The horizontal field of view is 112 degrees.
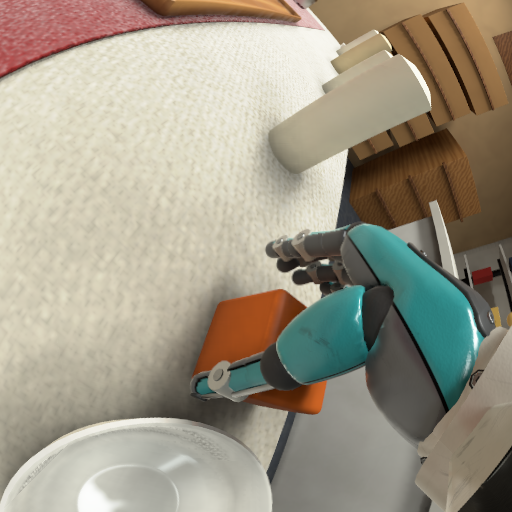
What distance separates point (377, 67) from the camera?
0.499 feet

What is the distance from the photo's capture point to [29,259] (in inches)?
3.19

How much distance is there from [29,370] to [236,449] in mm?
91

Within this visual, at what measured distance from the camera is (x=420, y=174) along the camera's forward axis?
1918 millimetres

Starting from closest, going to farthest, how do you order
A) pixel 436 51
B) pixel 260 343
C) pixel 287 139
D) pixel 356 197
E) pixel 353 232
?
pixel 353 232, pixel 260 343, pixel 287 139, pixel 436 51, pixel 356 197

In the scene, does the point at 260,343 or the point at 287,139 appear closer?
the point at 260,343

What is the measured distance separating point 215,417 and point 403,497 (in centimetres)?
110.3

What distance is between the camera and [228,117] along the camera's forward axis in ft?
0.65

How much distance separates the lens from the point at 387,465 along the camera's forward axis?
0.72 metres

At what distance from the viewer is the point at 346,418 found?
3.318 feet

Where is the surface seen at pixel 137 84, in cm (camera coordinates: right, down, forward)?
(-8.1, -11.7, 13.9)

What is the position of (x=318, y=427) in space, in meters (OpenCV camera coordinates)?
(0.307, 0.842, 1.068)

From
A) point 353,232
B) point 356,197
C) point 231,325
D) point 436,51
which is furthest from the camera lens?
point 356,197

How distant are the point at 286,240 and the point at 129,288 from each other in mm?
78

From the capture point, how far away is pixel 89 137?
0.364 ft

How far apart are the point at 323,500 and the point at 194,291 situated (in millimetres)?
1252

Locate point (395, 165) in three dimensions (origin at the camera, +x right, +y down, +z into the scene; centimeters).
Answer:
(140.6, -91.2, 226.8)

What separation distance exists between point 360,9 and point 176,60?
9.165 ft

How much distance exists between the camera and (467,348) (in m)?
0.03

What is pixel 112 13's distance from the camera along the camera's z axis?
0.412 ft

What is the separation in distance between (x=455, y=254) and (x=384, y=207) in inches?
81.00

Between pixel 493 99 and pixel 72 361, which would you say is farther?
pixel 493 99
